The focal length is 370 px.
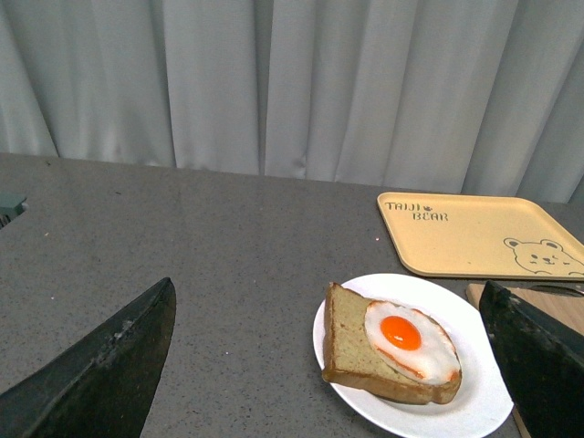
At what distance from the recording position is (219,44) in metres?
0.619

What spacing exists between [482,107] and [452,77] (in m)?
0.080

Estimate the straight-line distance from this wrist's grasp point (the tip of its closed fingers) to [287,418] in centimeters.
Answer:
27.9

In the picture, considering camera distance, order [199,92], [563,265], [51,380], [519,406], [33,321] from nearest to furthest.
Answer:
[51,380], [519,406], [33,321], [563,265], [199,92]

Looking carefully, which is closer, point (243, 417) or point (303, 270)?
point (243, 417)

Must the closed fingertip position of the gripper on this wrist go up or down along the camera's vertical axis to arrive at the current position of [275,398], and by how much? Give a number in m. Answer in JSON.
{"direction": "down", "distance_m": 0.148}

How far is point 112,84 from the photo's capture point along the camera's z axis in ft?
2.153

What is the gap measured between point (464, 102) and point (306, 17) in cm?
31.0

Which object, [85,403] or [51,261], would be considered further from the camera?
[51,261]

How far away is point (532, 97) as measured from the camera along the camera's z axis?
0.624 m

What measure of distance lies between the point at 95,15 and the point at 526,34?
0.706 meters

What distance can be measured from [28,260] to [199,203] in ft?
0.871

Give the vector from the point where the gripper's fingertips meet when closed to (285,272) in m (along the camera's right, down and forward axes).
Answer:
(-0.019, 0.048, 0.403)

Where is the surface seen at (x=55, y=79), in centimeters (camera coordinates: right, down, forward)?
(-45.3, -27.7, 69.3)

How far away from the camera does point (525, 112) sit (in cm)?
64.0

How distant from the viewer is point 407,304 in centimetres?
44.4

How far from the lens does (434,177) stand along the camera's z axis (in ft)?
2.371

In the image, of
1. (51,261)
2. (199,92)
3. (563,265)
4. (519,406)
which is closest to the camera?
(519,406)

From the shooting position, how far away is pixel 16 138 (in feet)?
2.460

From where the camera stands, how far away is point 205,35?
613mm

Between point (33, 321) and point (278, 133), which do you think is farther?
point (278, 133)

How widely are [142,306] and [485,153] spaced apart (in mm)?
760

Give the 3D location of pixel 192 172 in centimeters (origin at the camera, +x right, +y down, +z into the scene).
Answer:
(-20.8, -10.9, 76.2)

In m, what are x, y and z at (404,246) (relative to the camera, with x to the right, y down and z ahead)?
(0.178, 0.036, 0.572)

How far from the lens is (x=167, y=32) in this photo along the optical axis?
618 millimetres

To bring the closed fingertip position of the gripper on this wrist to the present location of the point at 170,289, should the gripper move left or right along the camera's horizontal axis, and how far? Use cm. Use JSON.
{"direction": "left", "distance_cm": 4.1}

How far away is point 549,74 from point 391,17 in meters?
0.283
